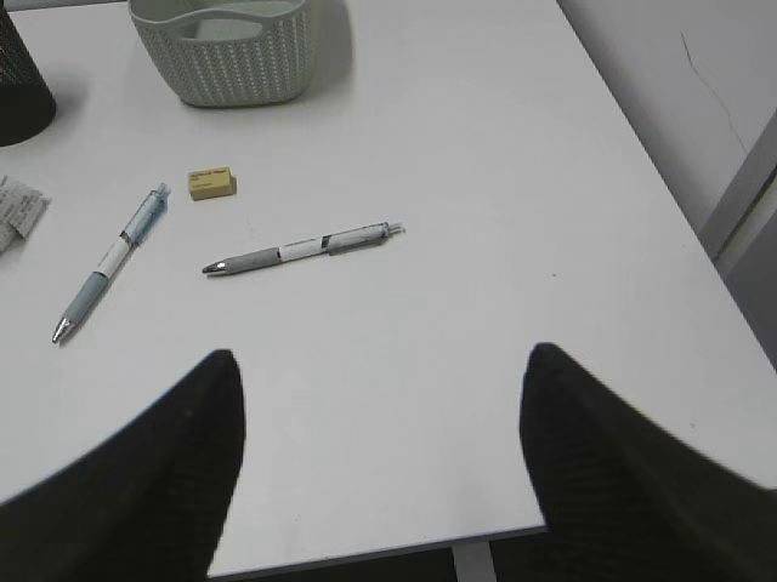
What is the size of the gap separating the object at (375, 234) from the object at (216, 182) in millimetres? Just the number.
70
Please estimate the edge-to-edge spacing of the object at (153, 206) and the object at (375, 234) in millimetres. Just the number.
57
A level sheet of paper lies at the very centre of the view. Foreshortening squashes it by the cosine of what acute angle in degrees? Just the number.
35
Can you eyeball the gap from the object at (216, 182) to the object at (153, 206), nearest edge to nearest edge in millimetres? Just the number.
16
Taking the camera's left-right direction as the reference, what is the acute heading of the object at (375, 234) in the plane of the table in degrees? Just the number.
17
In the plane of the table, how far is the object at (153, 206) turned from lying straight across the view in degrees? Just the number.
74
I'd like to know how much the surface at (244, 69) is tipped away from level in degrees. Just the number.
81
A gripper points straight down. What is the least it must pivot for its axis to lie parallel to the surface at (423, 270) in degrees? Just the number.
90
